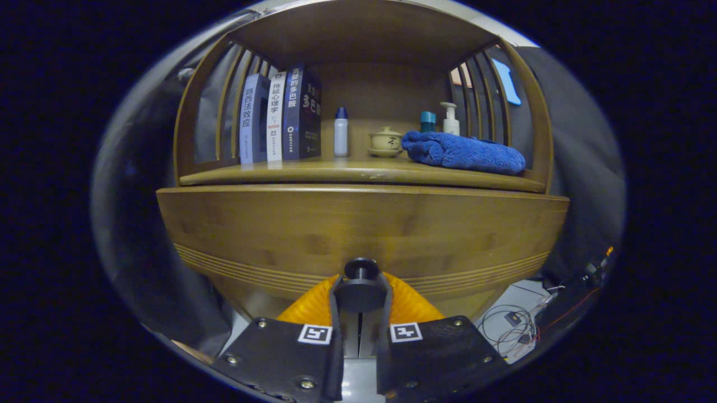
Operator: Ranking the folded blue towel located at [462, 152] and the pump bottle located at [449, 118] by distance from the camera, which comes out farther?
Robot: the pump bottle
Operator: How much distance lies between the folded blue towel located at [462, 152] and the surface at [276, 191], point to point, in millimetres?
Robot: 215 mm
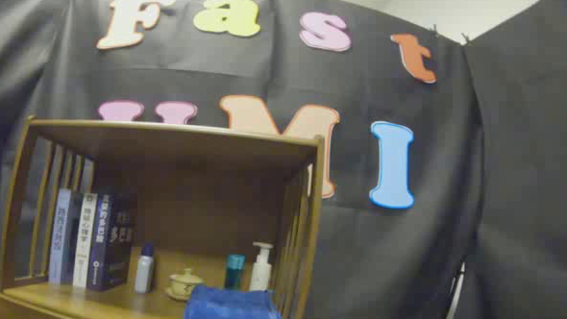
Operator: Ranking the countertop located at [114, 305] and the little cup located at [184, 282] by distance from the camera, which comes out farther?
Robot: the little cup
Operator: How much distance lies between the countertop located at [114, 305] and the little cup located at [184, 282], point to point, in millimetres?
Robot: 181 mm
